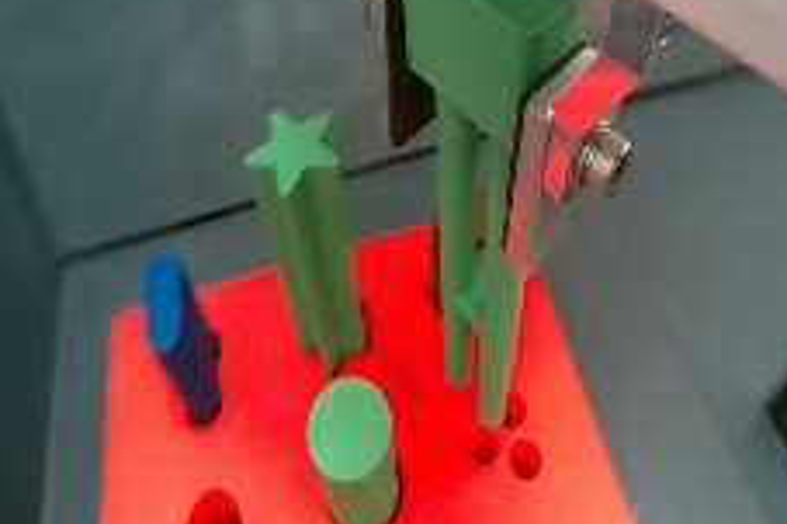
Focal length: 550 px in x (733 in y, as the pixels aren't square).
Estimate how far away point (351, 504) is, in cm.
21.6
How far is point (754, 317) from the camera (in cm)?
35.0
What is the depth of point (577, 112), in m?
0.110
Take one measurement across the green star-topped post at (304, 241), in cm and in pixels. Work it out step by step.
True span ≈ 3.2 cm
Edges: (276, 247), (348, 234)
Span in pixels = sqrt((348 - 276)^2 + (247 - 234)^2) = 73 px
